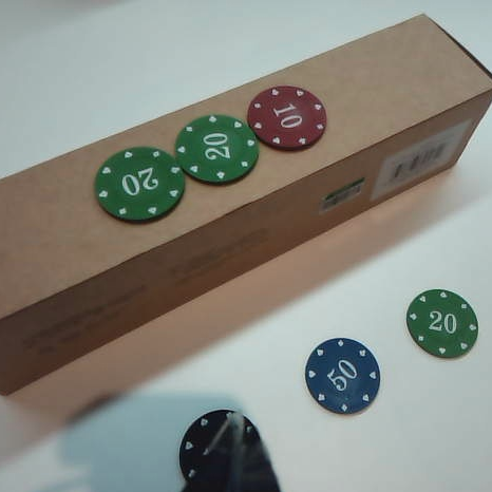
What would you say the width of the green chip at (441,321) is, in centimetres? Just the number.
3.9
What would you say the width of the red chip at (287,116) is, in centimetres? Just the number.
3.8
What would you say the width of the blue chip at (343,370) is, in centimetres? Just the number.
3.9
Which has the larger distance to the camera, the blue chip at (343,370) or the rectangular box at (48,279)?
blue chip
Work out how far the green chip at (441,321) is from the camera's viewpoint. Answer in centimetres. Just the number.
26.5
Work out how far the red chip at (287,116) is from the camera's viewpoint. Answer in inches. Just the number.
9.2
